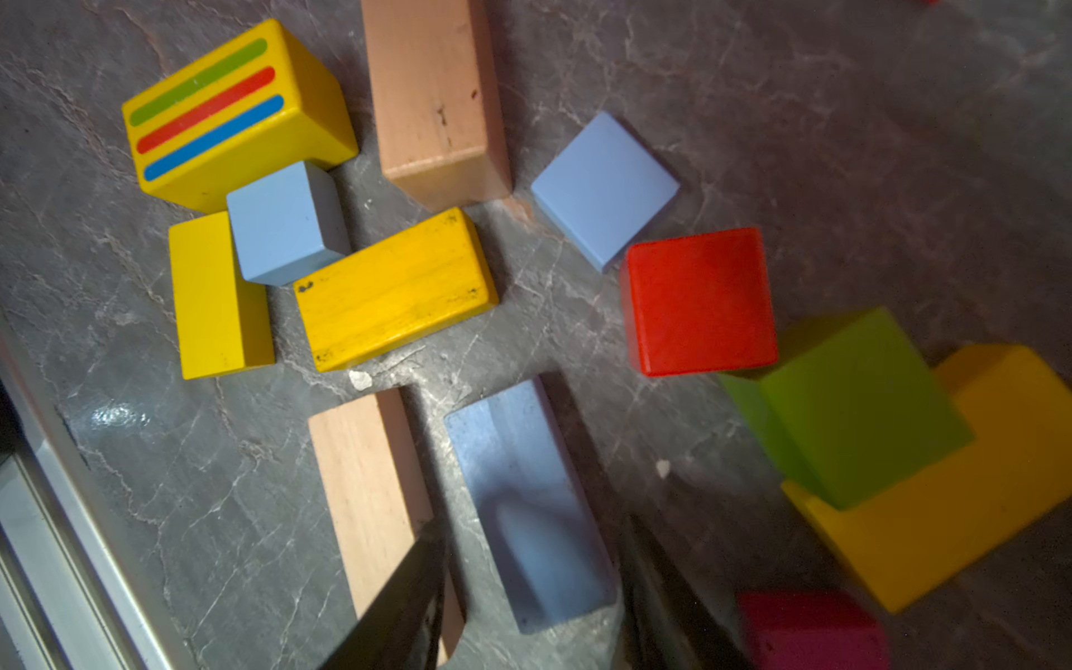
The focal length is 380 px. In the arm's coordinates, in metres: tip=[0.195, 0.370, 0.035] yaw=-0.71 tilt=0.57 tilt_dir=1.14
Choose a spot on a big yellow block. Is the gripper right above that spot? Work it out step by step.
Big yellow block: at (957, 511)
Going straight down, the gripper lands at: (536, 528)
Offset right in the image: about 0.099 m
Offset up in the image: about 0.010 m
Image right, in the arm's axes = (cos(yaw), sin(yaw)) = (cos(-0.71), sin(-0.71)) = (0.758, -0.652)
Image up, in the arm's axes = (-sin(yaw), cos(yaw)) = (0.652, 0.758)
Move = offset right * image right + offset up * image up = 0.099 * (0.758, -0.652) + 0.010 * (0.652, 0.758) = (0.082, -0.057) m
Target = tip + move = (0.195, 0.370) + (0.082, -0.057) = (0.277, 0.313) m
Distance to move = sqrt(0.082^2 + (-0.057)^2) = 0.100 m
Lined up (within 0.02 m)? 0.100 >= 0.02, so no
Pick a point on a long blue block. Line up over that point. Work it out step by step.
Long blue block: at (511, 459)
Going straight down, the gripper lands at: (536, 528)
Offset right in the image: about -0.007 m
Offset up in the image: about 0.017 m
Image right, in the arm's axes = (cos(yaw), sin(yaw)) = (cos(-0.71), sin(-0.71)) = (0.758, -0.652)
Image up, in the arm's axes = (-sin(yaw), cos(yaw)) = (0.652, 0.758)
Move = offset right * image right + offset up * image up = -0.007 * (0.758, -0.652) + 0.017 * (0.652, 0.758) = (0.006, 0.017) m
Target = tip + move = (0.195, 0.370) + (0.006, 0.017) = (0.201, 0.387) m
Distance to move = sqrt(0.006^2 + 0.017^2) = 0.018 m
Lined up already (within 0.02 m)? 0.018 < 0.02, so yes
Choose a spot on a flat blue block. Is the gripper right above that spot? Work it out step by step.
Flat blue block: at (603, 188)
Going straight down, the gripper lands at: (536, 528)
Offset right in the image: about 0.019 m
Offset up in the image: about 0.086 m
Image right, in the arm's axes = (cos(yaw), sin(yaw)) = (cos(-0.71), sin(-0.71)) = (0.758, -0.652)
Image up, in the arm's axes = (-sin(yaw), cos(yaw)) = (0.652, 0.758)
Move = offset right * image right + offset up * image up = 0.019 * (0.758, -0.652) + 0.086 * (0.652, 0.758) = (0.070, 0.053) m
Target = tip + move = (0.195, 0.370) + (0.070, 0.053) = (0.265, 0.423) m
Distance to move = sqrt(0.070^2 + 0.053^2) = 0.088 m
Lined up (within 0.02 m)? 0.088 >= 0.02, so no
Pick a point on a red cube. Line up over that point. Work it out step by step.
Red cube: at (698, 302)
Going straight down, the gripper lands at: (536, 528)
Offset right in the image: about 0.040 m
Offset up in the image: about 0.055 m
Image right, in the arm's axes = (cos(yaw), sin(yaw)) = (cos(-0.71), sin(-0.71)) = (0.758, -0.652)
Image up, in the arm's axes = (-sin(yaw), cos(yaw)) = (0.652, 0.758)
Move = offset right * image right + offset up * image up = 0.040 * (0.758, -0.652) + 0.055 * (0.652, 0.758) = (0.066, 0.016) m
Target = tip + move = (0.195, 0.370) + (0.066, 0.016) = (0.261, 0.386) m
Distance to move = sqrt(0.066^2 + 0.016^2) = 0.068 m
Lined up already (within 0.02 m)? 0.068 >= 0.02, so no
